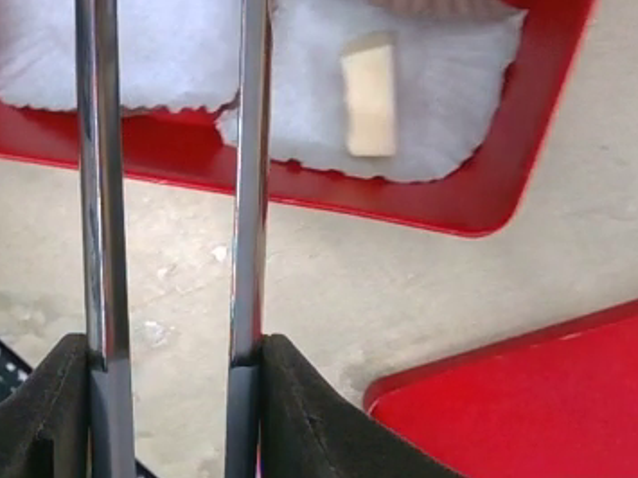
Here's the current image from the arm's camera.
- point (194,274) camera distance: 29.9 centimetres
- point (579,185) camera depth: 29.3 centimetres
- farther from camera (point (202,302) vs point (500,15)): point (202,302)
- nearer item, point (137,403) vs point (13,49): point (13,49)
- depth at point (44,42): 25.1 centimetres
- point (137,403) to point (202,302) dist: 5.8 centimetres
